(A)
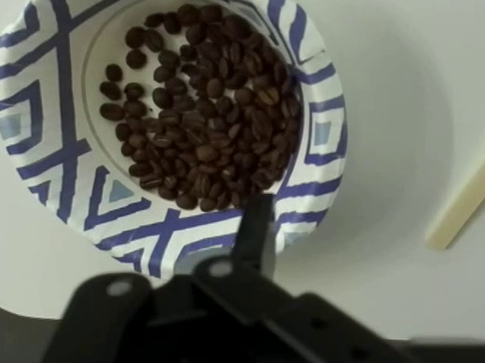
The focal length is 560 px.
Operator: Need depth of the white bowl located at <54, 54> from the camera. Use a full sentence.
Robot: The scene depth at the white bowl located at <54, 54> is 9.6 inches.
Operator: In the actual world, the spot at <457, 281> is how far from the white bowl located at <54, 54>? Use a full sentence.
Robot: From the spot at <457, 281> to the white bowl located at <54, 54> it is 8.2 inches.
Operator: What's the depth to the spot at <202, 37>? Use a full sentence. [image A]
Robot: The distance between the lens and the spot at <202, 37> is 9.5 inches.
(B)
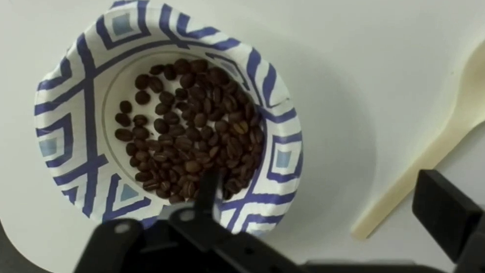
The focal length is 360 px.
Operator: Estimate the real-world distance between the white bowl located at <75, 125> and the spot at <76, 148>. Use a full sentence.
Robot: The vector from the white bowl located at <75, 125> to the spot at <76, 148> has a length of 0.6 inches.
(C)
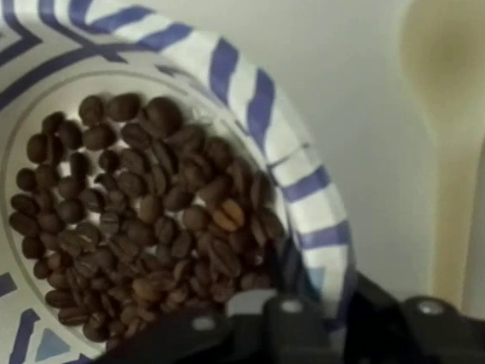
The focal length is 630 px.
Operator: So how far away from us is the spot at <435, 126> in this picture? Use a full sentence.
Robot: The range from the camera to the spot at <435, 126> is 7.8 inches.
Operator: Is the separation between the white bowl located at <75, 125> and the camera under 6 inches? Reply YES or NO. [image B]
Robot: NO.
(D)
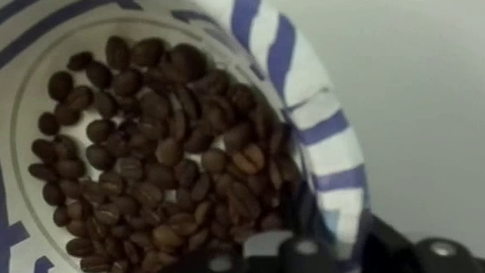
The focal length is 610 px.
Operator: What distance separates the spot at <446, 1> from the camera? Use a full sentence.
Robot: The scene depth at the spot at <446, 1> is 6.6 inches.
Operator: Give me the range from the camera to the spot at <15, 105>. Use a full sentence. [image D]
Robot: As far as I can tell, the spot at <15, 105> is 7.4 inches from the camera.
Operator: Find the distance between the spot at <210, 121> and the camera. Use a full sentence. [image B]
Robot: The depth of the spot at <210, 121> is 8.6 inches.
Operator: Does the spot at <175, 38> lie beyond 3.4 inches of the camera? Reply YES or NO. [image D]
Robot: YES.
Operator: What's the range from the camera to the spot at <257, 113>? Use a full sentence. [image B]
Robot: The distance from the camera to the spot at <257, 113> is 8.0 inches.
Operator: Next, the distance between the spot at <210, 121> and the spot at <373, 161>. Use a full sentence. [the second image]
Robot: The 3D distance between the spot at <210, 121> and the spot at <373, 161> comes to 3.9 inches.
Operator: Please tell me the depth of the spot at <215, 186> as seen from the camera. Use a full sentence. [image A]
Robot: The estimated depth of the spot at <215, 186> from the camera is 10.6 inches.
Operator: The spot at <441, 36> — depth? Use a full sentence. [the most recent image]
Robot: The distance between the lens and the spot at <441, 36> is 6.7 inches.
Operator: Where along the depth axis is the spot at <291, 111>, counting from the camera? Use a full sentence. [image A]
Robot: The depth of the spot at <291, 111> is 9.5 inches.
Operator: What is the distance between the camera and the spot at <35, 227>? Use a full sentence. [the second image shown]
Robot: Relative to the camera, the spot at <35, 227> sits at a depth of 11.0 inches.
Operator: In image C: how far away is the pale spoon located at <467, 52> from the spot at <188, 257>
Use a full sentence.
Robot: As the crow flies, the spot at <188, 257> to the pale spoon located at <467, 52> is 4.0 inches.
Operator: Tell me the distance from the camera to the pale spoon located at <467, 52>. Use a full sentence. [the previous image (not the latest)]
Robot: The pale spoon located at <467, 52> is at a depth of 7.6 inches.
